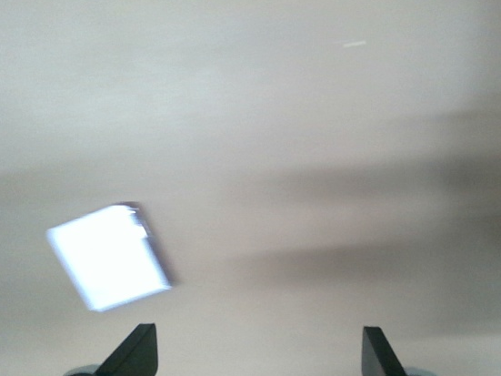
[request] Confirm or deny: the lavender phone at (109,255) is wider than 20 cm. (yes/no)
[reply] No.
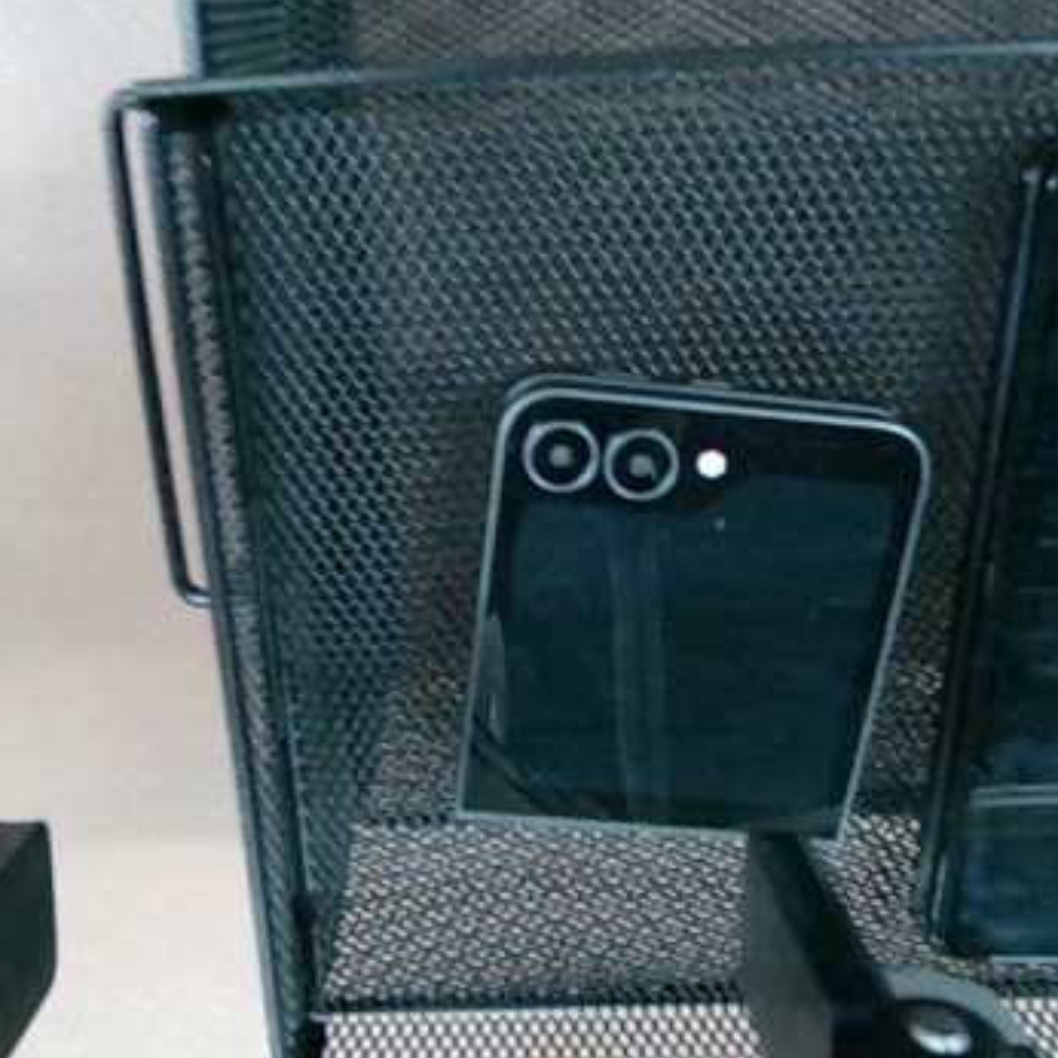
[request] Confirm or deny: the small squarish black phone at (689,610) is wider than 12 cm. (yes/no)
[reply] No.
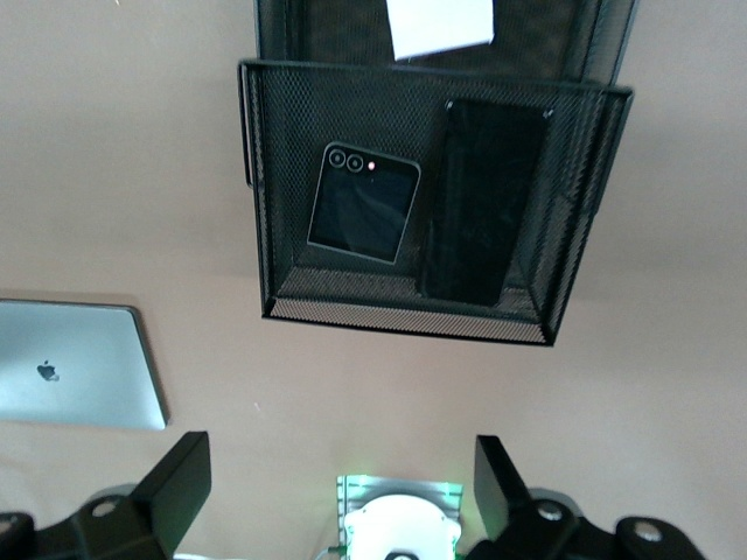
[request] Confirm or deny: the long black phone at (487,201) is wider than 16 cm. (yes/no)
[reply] No.
